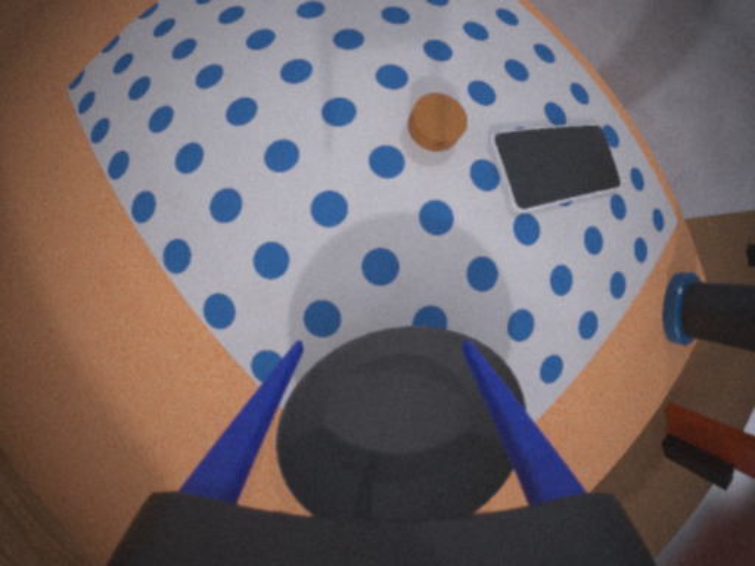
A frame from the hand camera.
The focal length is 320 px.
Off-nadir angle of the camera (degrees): 6
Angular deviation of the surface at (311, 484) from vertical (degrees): 29
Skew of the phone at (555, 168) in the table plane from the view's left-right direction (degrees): 16
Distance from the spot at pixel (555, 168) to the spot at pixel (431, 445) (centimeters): 25.1
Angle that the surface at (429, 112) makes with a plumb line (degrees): 90
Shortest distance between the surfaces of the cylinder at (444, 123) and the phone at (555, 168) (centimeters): 2.6
